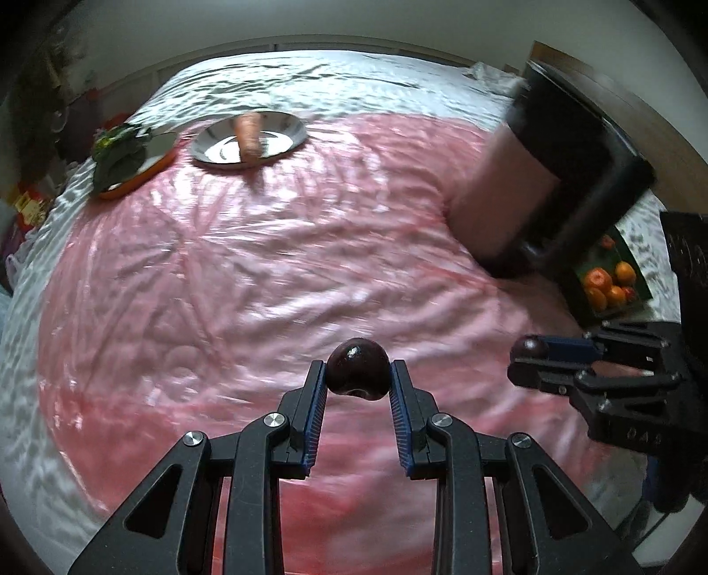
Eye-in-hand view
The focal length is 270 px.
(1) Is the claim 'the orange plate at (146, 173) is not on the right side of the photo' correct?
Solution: yes
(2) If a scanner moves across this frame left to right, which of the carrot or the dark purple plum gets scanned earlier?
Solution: the carrot
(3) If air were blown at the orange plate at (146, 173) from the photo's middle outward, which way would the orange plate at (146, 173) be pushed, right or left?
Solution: left
